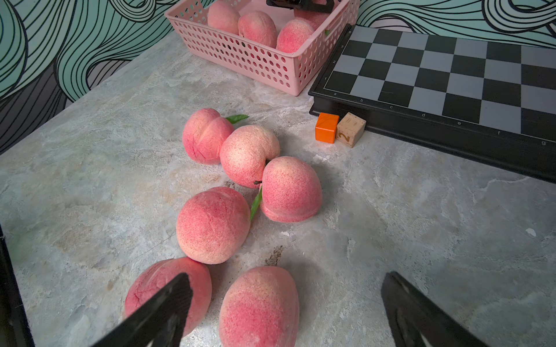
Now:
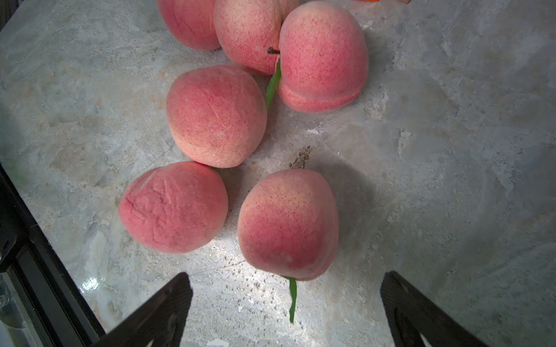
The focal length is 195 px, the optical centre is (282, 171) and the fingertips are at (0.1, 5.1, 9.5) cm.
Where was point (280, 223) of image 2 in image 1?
[254, 308]
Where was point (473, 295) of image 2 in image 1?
out of view
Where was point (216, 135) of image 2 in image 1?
[211, 243]
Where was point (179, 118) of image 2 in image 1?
[186, 230]
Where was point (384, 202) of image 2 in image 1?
[337, 299]
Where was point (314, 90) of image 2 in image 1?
[283, 212]
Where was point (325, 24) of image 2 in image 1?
[290, 176]
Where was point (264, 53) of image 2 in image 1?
[252, 180]
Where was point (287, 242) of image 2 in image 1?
[257, 324]
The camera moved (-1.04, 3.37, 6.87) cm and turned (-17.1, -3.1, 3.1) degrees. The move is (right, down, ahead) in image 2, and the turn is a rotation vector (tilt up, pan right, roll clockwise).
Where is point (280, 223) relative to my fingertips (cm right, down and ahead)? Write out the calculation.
Match in image 1: (254, 308)
Lens distortion: small, but non-square pixels can throw off triangulation
Depth by eye ≈ 12.0 cm
Right of the camera ≈ -0.1 cm
Down from the camera ≈ 3.0 cm
Offset = (right, down, depth) - fingertips = (-0.1, 3.0, 12.0) - (0.1, 5.1, 9.5) = (-0.2, -2.1, 2.5) cm
Between the fingers? no
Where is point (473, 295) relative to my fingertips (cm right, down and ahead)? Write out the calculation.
Match in image 1: out of view, so can't triangulate
Depth by eye ≈ 14.5 cm
Right of the camera ≈ 14.2 cm
Down from the camera ≈ 8.6 cm
Offset = (right, down, depth) - fingertips = (14.2, 8.6, 14.5) - (0.1, 5.1, 9.5) = (14.1, 3.5, 5.0) cm
Between the fingers? no
